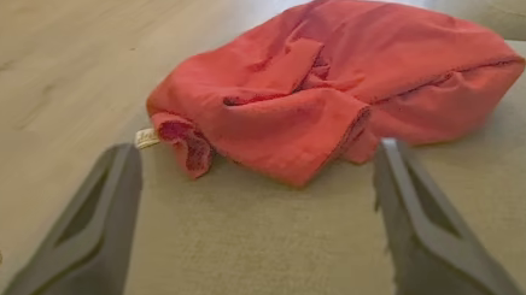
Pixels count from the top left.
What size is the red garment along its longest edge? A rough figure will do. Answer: 22cm
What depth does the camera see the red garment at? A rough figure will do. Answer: 38cm
